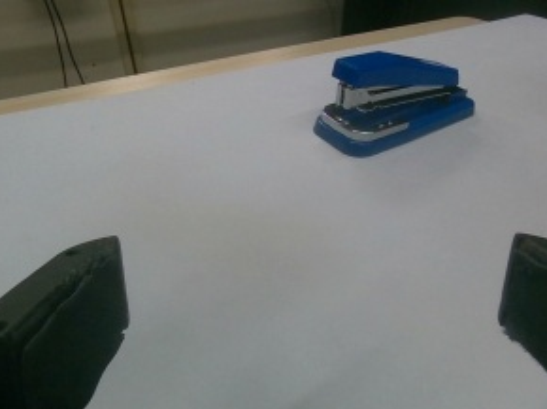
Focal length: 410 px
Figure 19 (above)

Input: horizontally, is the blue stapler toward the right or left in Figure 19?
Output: Right.
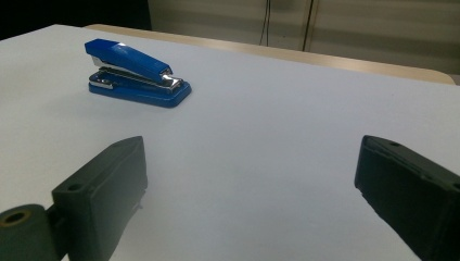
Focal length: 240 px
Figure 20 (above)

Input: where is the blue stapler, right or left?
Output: Left.
